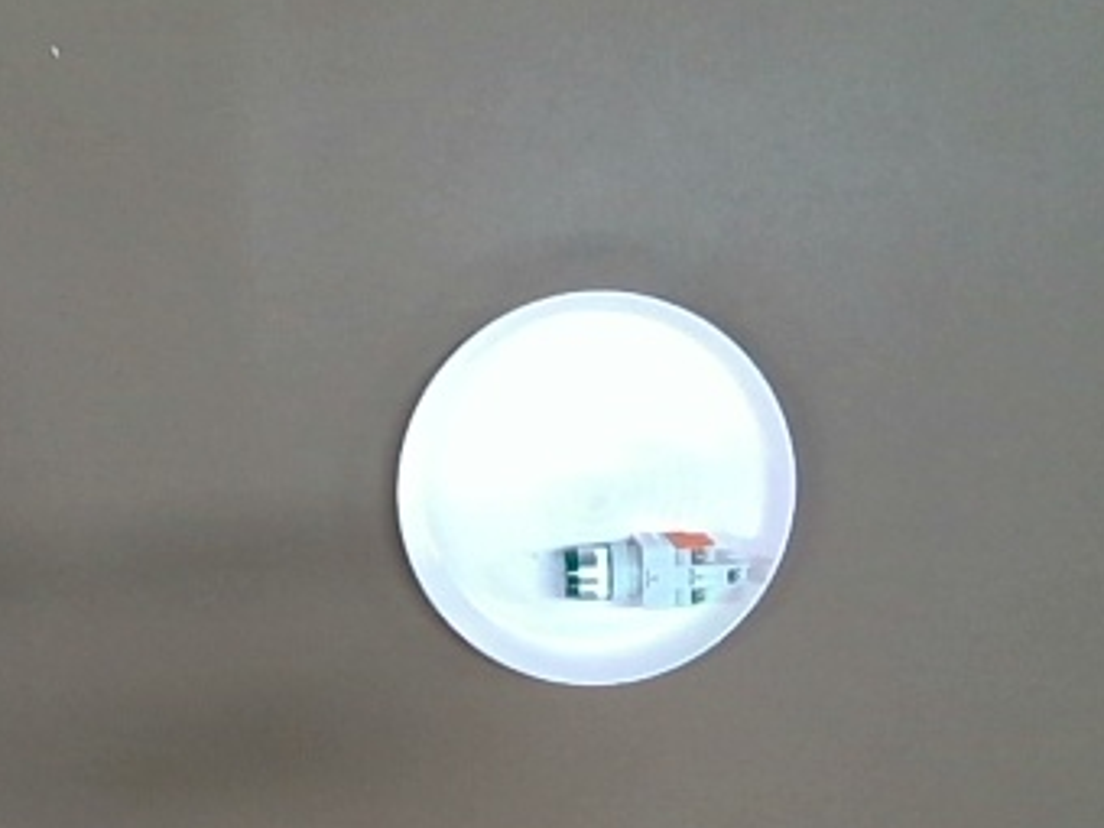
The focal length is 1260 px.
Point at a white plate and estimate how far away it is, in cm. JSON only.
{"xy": [595, 420], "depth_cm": 59.1}
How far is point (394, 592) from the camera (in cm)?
61.4
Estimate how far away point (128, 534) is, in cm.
61.2
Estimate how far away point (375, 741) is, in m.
0.626
